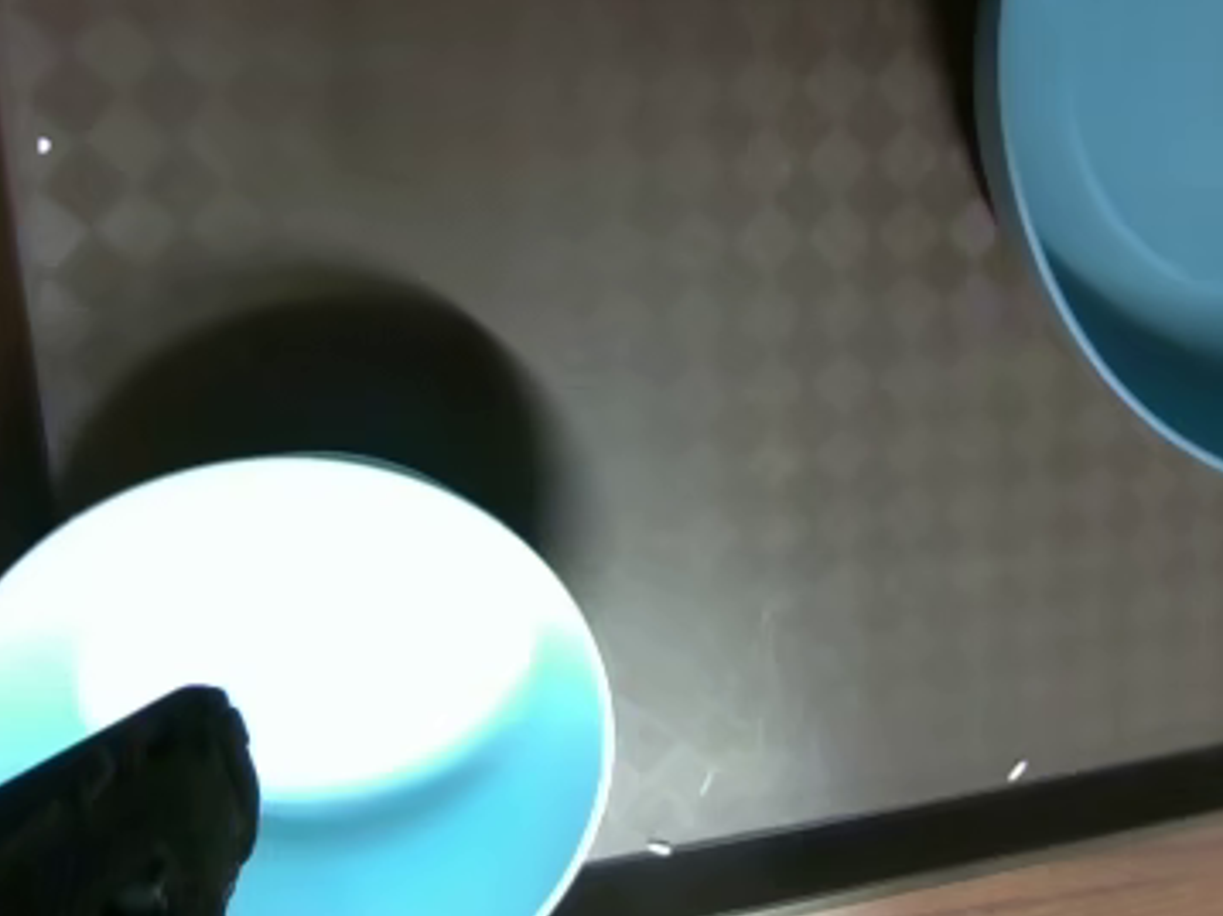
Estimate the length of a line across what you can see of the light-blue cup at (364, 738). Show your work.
Real span ≈ 11.6 cm
Edges: (10, 571), (587, 844)
Apparent span = √((587 − 10)² + (844 − 571)²) = 638 px
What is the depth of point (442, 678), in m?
0.252
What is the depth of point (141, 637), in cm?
23.3
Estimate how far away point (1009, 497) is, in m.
0.287
